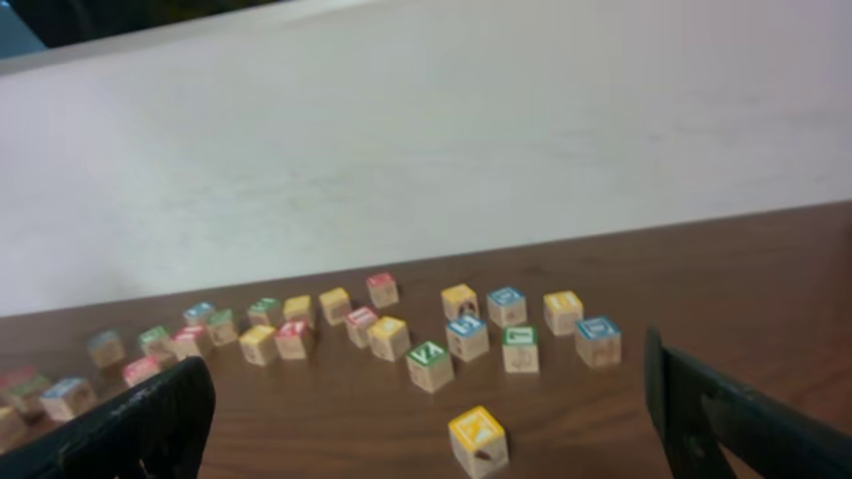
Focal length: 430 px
Weighing the yellow block at pixel 474,426 against the green-edged block at pixel 427,353, the one closer to the hand is the yellow block.
